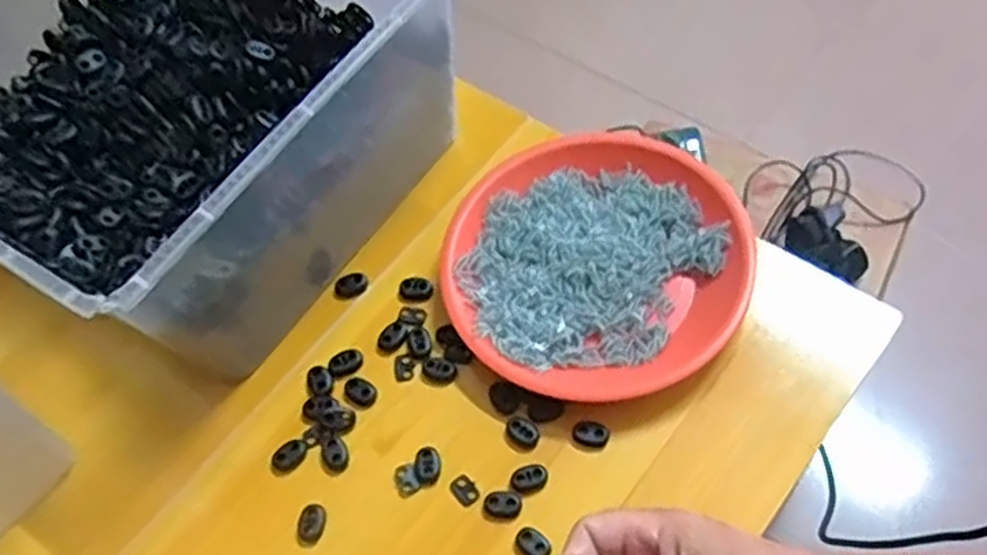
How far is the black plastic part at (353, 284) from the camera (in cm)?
53.6
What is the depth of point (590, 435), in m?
0.48
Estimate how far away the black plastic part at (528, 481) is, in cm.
47.1
